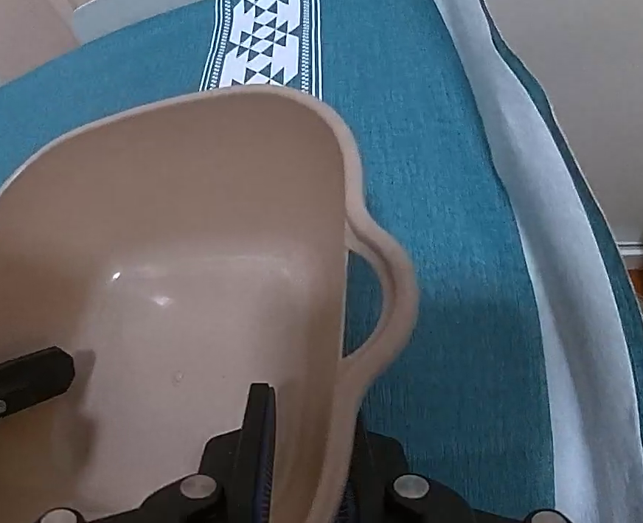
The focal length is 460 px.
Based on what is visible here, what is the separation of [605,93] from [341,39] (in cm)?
46.9

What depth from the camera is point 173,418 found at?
0.150 meters

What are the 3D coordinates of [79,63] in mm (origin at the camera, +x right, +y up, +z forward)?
(-192, 164, 304)

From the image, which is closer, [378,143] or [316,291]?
[316,291]

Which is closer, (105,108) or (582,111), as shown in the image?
(105,108)

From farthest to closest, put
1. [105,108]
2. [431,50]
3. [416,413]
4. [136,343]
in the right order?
[105,108] > [431,50] > [136,343] > [416,413]

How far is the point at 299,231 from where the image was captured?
0.161m

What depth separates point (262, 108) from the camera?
0.461ft

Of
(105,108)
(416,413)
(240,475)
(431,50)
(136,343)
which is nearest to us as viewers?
(240,475)

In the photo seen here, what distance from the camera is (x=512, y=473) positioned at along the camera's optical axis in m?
0.120

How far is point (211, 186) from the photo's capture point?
161mm

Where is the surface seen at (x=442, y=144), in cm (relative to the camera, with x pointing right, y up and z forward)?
(5.1, 4.9, 18.1)

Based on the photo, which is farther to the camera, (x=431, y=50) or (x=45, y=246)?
(x=431, y=50)

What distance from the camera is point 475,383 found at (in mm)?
136

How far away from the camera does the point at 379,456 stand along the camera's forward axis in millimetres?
84

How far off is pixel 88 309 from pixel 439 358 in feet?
0.462

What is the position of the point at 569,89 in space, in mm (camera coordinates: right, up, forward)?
(329, 229, 504)

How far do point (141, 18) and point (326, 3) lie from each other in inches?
5.90

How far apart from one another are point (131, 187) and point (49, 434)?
107 mm

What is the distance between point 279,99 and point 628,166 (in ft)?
2.278

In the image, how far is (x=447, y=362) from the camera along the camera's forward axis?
0.142m

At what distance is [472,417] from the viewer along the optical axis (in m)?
0.131

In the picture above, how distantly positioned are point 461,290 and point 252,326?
7.4 cm
